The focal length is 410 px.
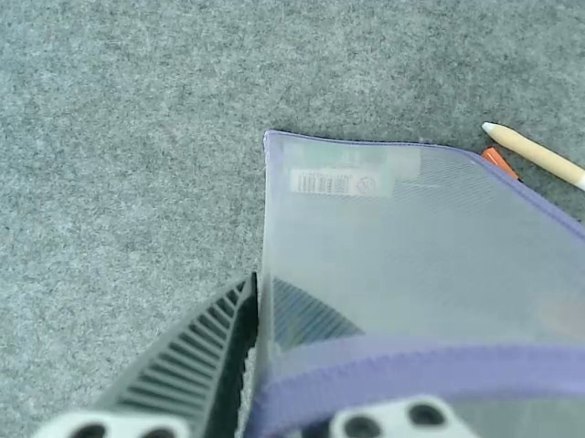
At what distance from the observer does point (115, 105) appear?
10.68 inches

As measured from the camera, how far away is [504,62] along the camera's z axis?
26.9 centimetres

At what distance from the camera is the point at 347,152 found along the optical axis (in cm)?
25.2

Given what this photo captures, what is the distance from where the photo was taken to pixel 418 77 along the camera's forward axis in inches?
10.62

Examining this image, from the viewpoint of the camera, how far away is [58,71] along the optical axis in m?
0.27

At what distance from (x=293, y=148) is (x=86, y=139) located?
0.446 ft

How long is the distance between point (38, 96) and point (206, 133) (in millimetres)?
113

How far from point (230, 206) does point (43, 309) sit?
13.8cm

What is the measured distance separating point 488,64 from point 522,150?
2.37 inches

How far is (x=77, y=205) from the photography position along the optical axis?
0.885 ft

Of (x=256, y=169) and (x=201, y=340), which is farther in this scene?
(x=256, y=169)

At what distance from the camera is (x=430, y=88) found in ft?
0.88

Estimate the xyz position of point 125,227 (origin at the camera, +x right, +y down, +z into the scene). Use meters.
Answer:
(-0.107, 0.005, 0.269)

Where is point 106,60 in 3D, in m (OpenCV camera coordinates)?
(-0.121, -0.104, 0.272)

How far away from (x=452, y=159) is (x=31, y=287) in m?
0.28

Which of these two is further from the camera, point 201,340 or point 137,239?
point 137,239

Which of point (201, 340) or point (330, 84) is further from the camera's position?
point (330, 84)

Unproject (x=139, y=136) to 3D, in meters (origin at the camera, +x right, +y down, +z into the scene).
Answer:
(-0.099, -0.054, 0.270)

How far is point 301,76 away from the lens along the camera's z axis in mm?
270

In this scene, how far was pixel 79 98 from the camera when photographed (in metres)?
0.27

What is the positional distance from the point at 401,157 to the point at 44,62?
0.24m
